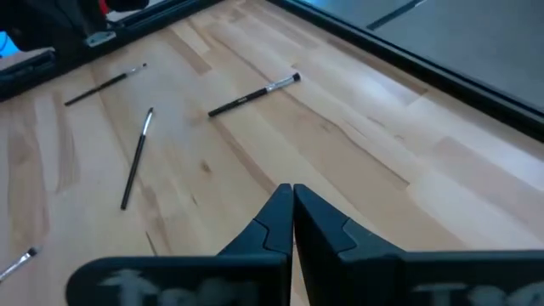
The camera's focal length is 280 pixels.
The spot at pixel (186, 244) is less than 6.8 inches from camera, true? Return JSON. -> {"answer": false}
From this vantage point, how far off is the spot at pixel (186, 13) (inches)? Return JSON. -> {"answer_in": 21.8}
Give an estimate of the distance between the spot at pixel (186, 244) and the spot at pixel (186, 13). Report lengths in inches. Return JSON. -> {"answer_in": 18.8}
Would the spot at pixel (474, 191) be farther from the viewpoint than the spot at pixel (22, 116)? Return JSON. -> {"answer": false}
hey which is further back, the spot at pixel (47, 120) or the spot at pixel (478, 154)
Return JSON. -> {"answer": "spot at pixel (47, 120)"}
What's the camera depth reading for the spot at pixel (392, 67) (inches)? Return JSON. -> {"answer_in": 14.3}
